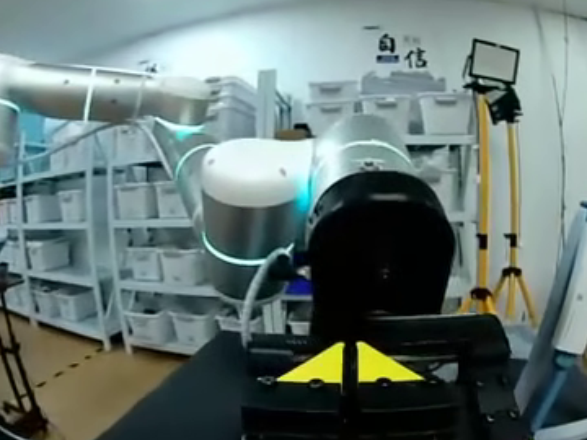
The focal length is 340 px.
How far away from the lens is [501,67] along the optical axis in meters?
1.376

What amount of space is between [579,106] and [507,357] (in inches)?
112.35

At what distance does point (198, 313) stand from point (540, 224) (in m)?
2.469

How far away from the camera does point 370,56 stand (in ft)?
7.320

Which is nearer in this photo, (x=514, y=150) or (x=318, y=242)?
(x=318, y=242)

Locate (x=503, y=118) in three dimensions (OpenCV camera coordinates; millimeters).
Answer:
(1220, -621, 1704)

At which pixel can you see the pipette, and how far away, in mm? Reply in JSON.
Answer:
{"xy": [582, 284], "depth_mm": 180}

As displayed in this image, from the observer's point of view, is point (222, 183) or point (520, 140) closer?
point (222, 183)

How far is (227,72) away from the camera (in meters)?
2.489

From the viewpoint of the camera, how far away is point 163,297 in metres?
2.432

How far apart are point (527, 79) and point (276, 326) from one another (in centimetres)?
246.8

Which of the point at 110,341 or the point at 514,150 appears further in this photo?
the point at 110,341

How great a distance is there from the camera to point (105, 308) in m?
2.467

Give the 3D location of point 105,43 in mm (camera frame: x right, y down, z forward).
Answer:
(-1942, -1704, 2710)

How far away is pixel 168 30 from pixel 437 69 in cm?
231.0

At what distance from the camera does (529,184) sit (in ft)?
6.583

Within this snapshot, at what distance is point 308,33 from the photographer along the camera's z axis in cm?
232.8

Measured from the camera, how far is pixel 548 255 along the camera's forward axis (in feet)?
6.512
